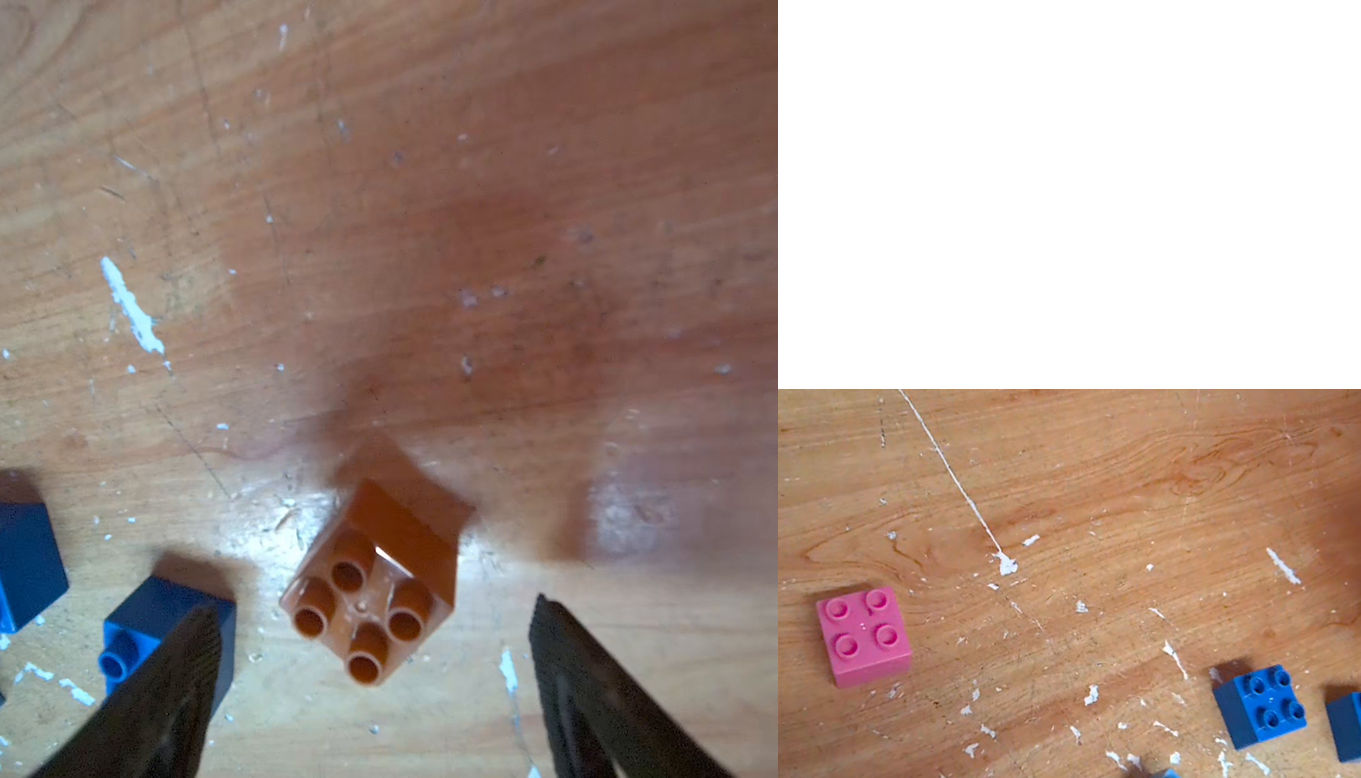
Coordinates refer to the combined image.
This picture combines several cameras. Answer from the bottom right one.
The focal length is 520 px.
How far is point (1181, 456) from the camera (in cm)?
33.0
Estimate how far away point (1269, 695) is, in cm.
26.0
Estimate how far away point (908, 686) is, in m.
0.235
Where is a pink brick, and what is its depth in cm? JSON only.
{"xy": [864, 634], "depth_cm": 21.7}
